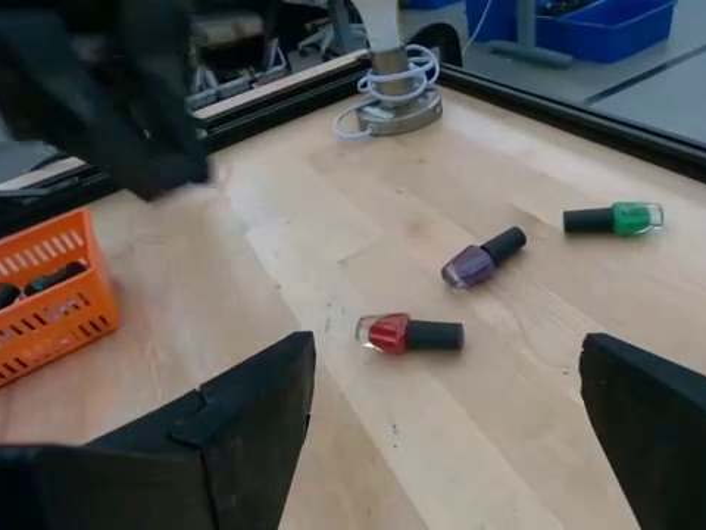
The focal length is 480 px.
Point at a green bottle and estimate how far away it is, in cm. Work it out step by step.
Location: (633, 218)
Opposite edges: (564, 219), (662, 219)
Apparent size = 662 − 564 = 98 px
True size ≈ 6.2 cm
Distance = focal length × true size ÷ apparent size = 480 × 6.2 ÷ 98 = 30.4 cm
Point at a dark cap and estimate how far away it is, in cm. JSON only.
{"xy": [505, 245], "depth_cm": 31.6}
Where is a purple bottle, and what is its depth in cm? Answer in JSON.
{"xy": [469, 270], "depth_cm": 30.4}
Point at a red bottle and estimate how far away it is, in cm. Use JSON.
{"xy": [390, 333], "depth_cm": 27.4}
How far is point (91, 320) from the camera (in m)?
0.330
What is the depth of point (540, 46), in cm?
288.3
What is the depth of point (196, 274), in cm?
38.2
